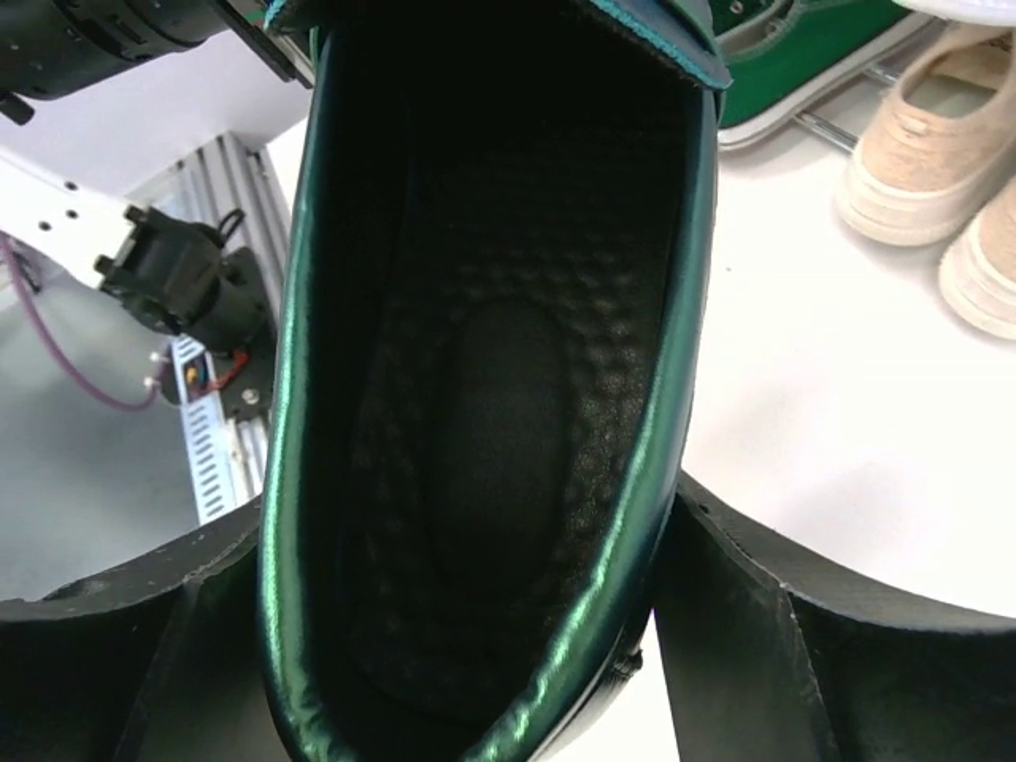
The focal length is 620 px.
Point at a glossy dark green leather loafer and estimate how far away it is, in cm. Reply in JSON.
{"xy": [499, 265], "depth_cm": 15.6}
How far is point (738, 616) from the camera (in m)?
0.085
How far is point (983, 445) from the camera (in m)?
0.364
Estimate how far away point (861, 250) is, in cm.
43.4
